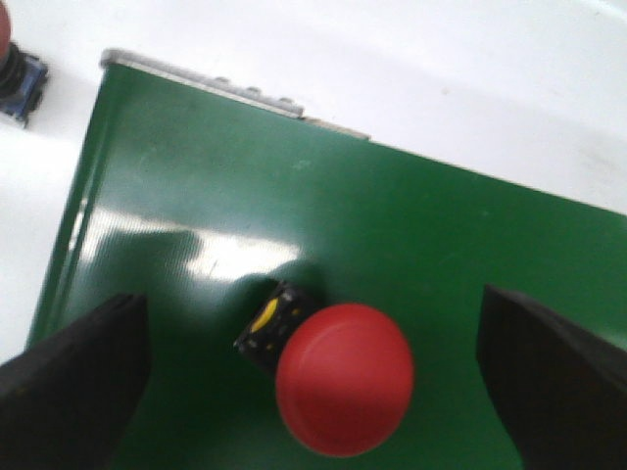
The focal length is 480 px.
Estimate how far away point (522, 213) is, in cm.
23.4
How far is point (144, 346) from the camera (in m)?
0.108
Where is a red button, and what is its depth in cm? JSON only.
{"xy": [345, 374], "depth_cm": 12.9}
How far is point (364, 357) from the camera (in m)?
0.131
